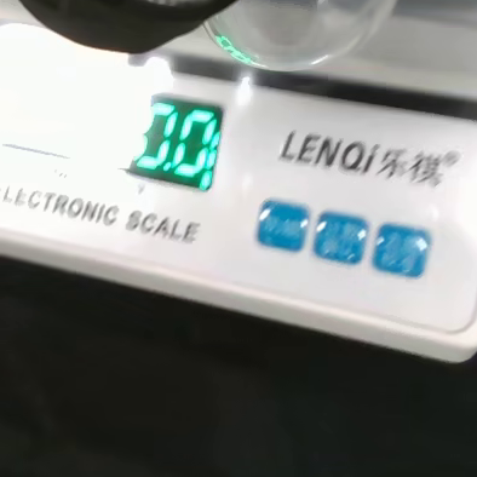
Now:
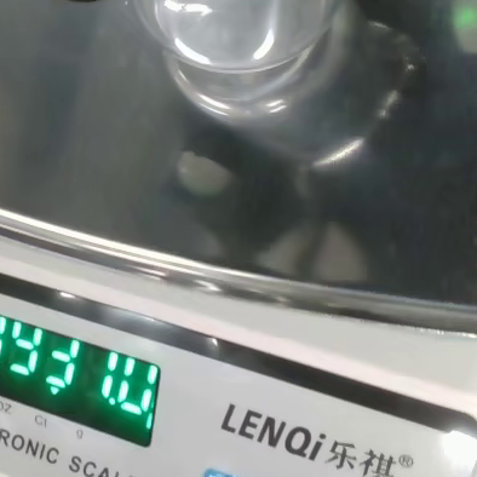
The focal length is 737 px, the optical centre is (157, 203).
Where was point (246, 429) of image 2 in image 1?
[304, 154]
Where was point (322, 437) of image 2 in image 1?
[376, 148]
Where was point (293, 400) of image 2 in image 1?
[349, 117]
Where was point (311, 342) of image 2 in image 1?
[368, 58]
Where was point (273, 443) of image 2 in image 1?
[328, 163]
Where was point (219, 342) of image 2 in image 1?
[283, 72]
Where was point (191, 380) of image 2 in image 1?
[254, 114]
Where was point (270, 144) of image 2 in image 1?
out of view
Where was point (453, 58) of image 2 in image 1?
out of view
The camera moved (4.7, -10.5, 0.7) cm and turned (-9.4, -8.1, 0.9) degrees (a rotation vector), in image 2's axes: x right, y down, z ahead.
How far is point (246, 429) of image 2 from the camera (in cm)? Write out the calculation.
Match in image 1: (304, 154)
Lens distortion: small
With the camera's turn undone = (304, 154) rotated by (9.4, 8.1, -0.9) degrees = (420, 22)
Shift in y = 22 - 429 = -407 px
Pixels from centre = 22 - 203 = -181 px
Depth = (focal length × move down - pixels from centre × move ahead) / shift = (737 × (-10.5) - (-181) × 0.7) / (-407) = (-7738.5 - (-126.7)) / (-407) = -7611.8 / (-407) = 18.7 cm
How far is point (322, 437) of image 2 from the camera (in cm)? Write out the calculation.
Match in image 1: (376, 148)
Lens distortion: small
With the camera's turn undone = (376, 148) rotated by (9.4, 8.1, -0.9) degrees = (501, 12)
Shift in y = 12 - 437 = -425 px
Pixels from centre = 12 - 203 = -191 px
Depth = (focal length × move down - pixels from centre × move ahead) / shift = (737 × (-10.5) - (-191) × 0.7) / (-425) = (-7738.5 - (-133.7)) / (-425) = -7604.8 / (-425) = 17.9 cm
